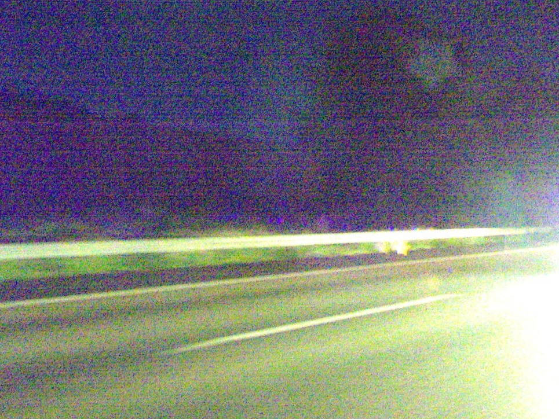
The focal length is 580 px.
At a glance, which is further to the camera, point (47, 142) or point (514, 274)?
point (47, 142)

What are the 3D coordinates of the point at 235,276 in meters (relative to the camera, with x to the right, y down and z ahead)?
(-1.01, 1.46, 13.04)

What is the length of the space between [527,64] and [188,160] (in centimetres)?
3653

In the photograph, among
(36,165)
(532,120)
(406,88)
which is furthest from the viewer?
(532,120)

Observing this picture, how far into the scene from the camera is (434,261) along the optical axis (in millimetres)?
18073

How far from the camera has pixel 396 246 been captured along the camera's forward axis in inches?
955

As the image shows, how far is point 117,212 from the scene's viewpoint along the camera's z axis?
65.5 ft

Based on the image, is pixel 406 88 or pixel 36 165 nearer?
pixel 36 165

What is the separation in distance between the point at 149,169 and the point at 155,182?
1.79 feet

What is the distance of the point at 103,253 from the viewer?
13655 millimetres

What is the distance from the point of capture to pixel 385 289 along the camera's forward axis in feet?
37.9

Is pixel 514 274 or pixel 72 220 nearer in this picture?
pixel 514 274

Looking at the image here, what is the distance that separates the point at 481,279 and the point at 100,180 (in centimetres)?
1260

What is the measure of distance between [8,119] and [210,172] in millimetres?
8932

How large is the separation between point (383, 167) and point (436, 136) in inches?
235

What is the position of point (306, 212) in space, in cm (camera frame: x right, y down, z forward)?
(120, 12, 2763)

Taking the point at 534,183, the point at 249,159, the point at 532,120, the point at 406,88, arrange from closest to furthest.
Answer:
the point at 249,159 < the point at 406,88 < the point at 532,120 < the point at 534,183

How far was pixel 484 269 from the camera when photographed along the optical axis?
1599 cm

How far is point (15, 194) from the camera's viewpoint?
56.6ft

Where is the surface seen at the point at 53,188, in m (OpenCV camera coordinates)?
(-7.54, -0.69, 18.36)

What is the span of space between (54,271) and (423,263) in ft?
34.4

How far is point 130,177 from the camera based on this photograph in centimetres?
2078

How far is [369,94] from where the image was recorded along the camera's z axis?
2830 cm
